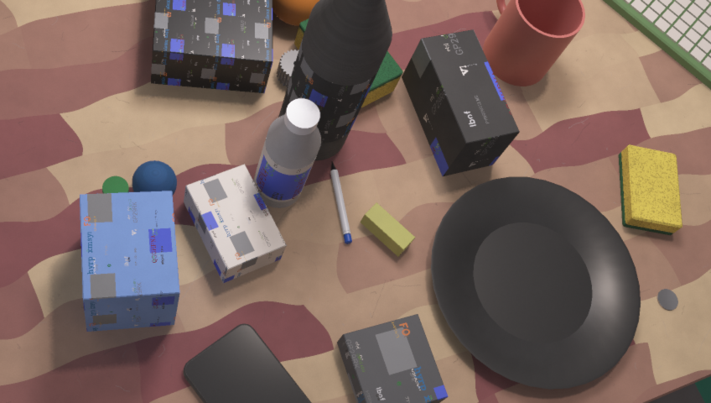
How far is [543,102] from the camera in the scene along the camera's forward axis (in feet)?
3.418

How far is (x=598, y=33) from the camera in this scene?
110.7cm

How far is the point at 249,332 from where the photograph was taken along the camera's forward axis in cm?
83.6

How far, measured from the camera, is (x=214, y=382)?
0.809 meters

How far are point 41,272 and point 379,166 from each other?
0.357 m

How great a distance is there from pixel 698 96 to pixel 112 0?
0.707m

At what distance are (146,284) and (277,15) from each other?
0.372m

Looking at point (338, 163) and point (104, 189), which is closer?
point (104, 189)

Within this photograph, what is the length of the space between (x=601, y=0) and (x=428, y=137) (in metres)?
0.335

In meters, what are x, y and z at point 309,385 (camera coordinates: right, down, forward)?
(-0.043, 0.173, 0.837)

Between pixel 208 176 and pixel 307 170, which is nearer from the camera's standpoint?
pixel 307 170

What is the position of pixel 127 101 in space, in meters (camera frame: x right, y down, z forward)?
(-0.235, -0.103, 0.916)

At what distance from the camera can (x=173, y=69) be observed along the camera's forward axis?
0.908 m

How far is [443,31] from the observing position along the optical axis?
105.1cm

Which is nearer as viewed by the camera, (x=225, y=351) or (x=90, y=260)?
(x=90, y=260)

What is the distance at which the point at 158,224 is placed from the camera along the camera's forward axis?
77.0cm

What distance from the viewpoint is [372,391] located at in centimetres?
81.8
